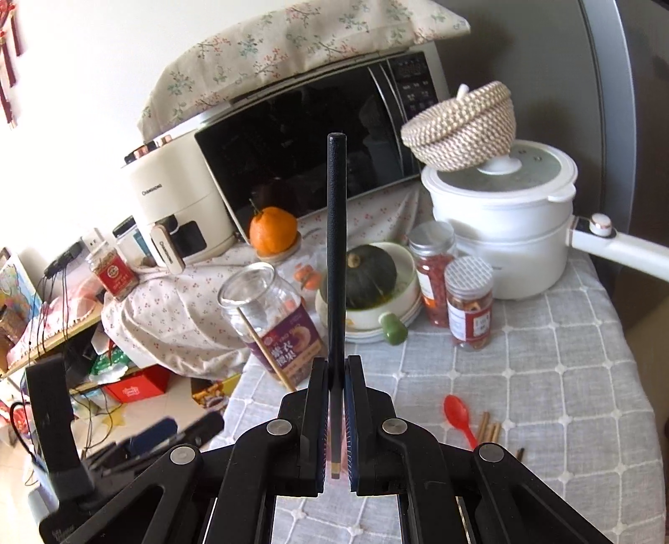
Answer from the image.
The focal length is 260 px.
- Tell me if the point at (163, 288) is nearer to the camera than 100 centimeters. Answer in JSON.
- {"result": true}
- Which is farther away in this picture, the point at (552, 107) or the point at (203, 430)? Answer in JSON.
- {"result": "point at (552, 107)"}
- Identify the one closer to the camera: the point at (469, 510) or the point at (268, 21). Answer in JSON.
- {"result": "point at (469, 510)"}
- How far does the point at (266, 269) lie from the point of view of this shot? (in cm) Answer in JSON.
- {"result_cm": 40.3}
